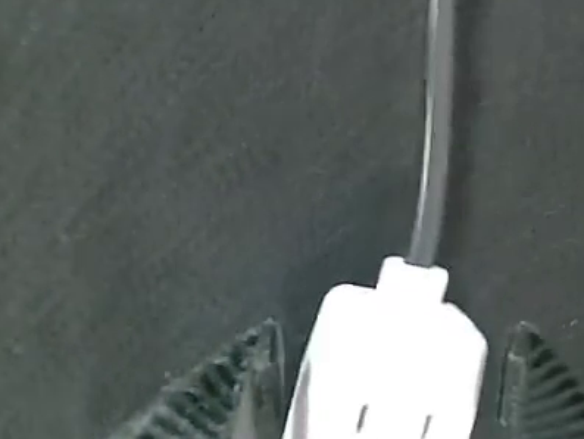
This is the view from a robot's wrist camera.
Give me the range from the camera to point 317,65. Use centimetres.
13.2 cm
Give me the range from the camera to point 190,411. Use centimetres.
10.2 cm
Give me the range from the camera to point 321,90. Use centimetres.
13.3 cm
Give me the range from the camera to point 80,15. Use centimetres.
12.3 cm
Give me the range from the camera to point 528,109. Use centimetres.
13.8 cm
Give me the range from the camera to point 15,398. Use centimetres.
13.3 cm
